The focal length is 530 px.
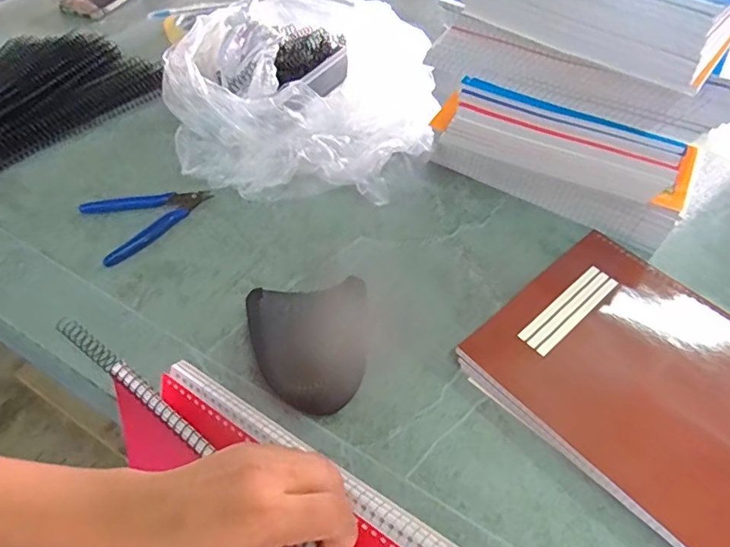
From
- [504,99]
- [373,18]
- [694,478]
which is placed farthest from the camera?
[373,18]

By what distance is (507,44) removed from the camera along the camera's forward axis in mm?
476

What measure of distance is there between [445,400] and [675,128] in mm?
298

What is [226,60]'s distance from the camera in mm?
596

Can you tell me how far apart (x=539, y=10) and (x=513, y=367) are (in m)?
0.300

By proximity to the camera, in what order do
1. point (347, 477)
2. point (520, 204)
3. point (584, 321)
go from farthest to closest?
point (520, 204), point (584, 321), point (347, 477)

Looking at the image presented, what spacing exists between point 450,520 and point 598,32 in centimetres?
39.1

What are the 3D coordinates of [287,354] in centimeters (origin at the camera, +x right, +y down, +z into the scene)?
(-6.1, 6.3, 41.8)

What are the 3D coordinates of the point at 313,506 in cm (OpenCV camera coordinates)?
(-2.4, 11.0, 25.4)

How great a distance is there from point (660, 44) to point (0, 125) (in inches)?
26.50

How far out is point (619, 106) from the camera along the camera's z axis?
1.512ft

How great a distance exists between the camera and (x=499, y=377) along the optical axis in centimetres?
42.0

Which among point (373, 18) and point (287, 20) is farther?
point (287, 20)

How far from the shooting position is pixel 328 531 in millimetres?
254

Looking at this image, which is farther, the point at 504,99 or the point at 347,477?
the point at 504,99

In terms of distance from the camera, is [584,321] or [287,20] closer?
[584,321]

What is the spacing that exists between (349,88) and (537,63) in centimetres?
21.2

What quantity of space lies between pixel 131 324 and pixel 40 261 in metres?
0.127

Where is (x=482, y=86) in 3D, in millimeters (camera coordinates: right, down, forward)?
(111, -178, 499)

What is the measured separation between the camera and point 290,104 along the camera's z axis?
561mm

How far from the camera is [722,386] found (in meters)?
0.410

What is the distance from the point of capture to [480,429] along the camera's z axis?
40.5 cm

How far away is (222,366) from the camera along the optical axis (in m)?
0.434
